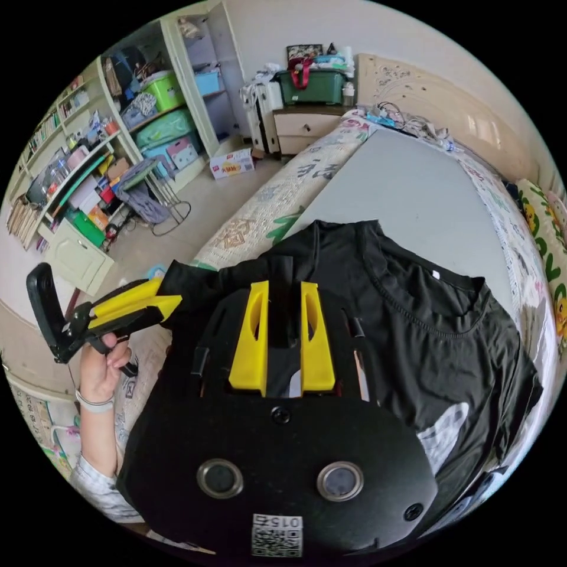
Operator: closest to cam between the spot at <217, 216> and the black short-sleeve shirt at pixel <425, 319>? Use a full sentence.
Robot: Measured from the camera, the closer of the spot at <217, 216> and the black short-sleeve shirt at pixel <425, 319> is the black short-sleeve shirt at pixel <425, 319>.
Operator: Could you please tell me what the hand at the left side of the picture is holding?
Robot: It is holding a black and yellow hand-held gripper.
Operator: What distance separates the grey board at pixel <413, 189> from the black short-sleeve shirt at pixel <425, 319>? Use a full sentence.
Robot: As the crow flies, the grey board at pixel <413, 189> to the black short-sleeve shirt at pixel <425, 319> is 13.7 inches.
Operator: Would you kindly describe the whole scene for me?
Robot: This is a fisheye view of a lived-in bedroom, with a piece of clothing laid out on a board on a bed. Two gripper devices are in the foreground, one of them held in a person's hand. Behind them are cluttered shelves, an open cupboard full of bins, a folding chair and a suitcase.
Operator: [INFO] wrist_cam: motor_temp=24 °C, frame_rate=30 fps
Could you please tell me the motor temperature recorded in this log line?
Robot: 24 °C
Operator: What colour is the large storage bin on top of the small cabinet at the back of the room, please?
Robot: Dark green.
